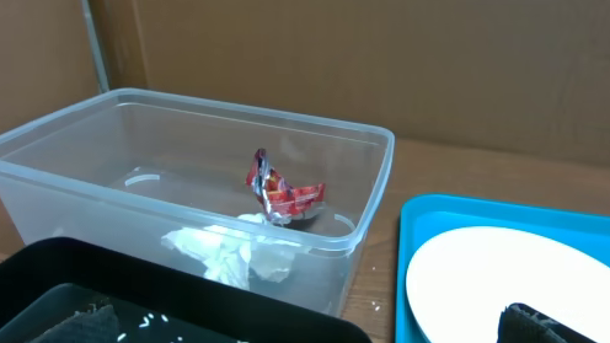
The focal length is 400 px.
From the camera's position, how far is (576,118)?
0.532m

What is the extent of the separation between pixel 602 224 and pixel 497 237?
13.9 centimetres

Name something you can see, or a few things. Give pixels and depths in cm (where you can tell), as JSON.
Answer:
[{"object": "clear tub", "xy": [321, 189]}, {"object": "red wrapper", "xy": [282, 196], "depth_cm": 33.5}, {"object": "tissue", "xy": [223, 251], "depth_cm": 27.2}]

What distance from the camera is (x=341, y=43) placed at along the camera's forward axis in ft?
1.898

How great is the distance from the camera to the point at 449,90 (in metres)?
0.563

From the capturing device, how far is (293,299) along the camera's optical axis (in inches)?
11.03

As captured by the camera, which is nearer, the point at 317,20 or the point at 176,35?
the point at 317,20

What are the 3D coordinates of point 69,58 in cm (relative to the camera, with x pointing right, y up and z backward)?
(-39.1, 18.8, -66.7)

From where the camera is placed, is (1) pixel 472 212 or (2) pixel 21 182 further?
(1) pixel 472 212

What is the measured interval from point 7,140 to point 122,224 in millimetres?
141

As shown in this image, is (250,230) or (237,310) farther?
(237,310)

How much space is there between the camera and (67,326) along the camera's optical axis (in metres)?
0.076

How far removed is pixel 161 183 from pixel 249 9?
0.987ft

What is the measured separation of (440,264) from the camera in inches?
13.38

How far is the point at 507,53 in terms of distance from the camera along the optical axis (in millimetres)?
519

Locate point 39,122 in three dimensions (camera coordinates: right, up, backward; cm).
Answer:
(-24.2, 4.5, -36.6)

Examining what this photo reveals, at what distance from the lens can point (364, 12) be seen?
0.549m

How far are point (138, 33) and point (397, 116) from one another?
1.495 feet
